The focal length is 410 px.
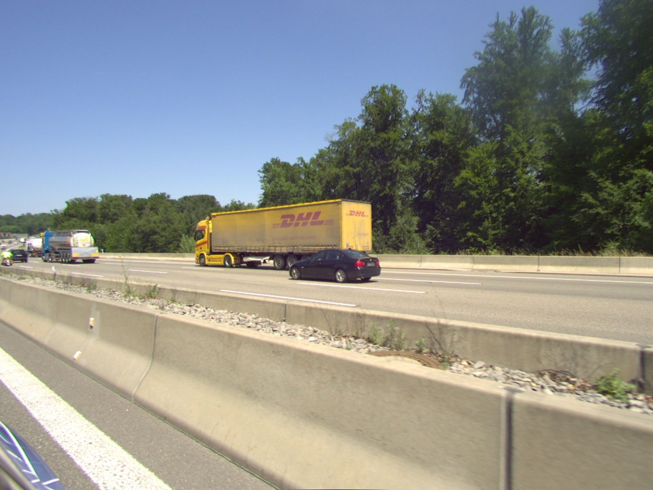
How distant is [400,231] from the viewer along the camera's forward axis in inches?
884

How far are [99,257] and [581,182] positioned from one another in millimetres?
48485

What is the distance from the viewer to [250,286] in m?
16.4

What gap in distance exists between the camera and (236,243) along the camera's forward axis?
29161 mm

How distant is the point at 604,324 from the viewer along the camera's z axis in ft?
24.4

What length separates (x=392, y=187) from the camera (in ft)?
188

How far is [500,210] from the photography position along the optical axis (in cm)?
4813

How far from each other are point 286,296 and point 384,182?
153 ft

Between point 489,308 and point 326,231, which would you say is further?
point 326,231

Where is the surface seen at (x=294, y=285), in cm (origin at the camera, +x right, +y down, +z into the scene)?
(-129, 159, 1649)

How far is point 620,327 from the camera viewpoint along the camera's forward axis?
7149mm

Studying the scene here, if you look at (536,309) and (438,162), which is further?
(438,162)

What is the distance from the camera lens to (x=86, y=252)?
41.5 metres

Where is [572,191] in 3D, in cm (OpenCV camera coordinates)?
(2301, -485, 3728)

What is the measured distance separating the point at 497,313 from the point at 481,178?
43.7 m

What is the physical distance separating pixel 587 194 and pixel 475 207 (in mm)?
14836

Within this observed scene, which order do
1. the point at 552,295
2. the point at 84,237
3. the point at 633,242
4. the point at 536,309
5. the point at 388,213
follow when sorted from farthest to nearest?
the point at 84,237 → the point at 633,242 → the point at 388,213 → the point at 552,295 → the point at 536,309

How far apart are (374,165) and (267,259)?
35.5 meters

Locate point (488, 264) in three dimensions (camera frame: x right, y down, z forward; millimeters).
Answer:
(9121, 1082, 22632)

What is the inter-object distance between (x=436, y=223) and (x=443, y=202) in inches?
154

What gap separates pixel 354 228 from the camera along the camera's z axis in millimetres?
21463

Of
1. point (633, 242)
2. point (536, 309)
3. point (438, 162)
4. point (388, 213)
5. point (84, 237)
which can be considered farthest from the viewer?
point (438, 162)

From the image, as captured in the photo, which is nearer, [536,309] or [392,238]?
[536,309]
